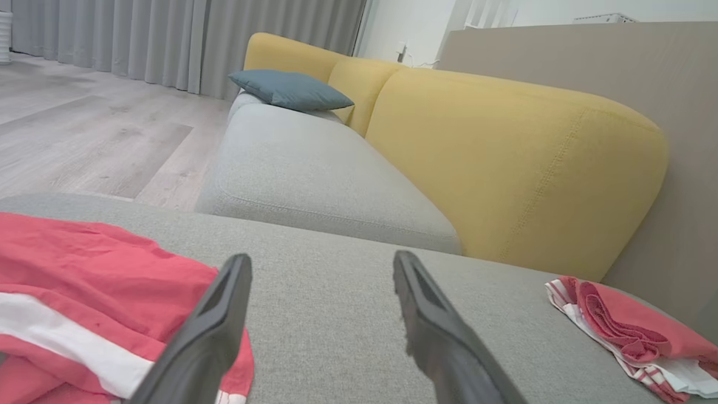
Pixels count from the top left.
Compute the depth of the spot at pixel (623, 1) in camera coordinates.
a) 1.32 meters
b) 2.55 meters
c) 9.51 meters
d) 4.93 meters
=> a
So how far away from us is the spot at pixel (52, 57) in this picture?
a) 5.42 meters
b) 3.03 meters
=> b
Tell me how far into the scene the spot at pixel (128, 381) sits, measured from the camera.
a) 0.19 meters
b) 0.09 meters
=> a
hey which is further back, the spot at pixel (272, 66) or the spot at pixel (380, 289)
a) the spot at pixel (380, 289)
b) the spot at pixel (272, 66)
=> b
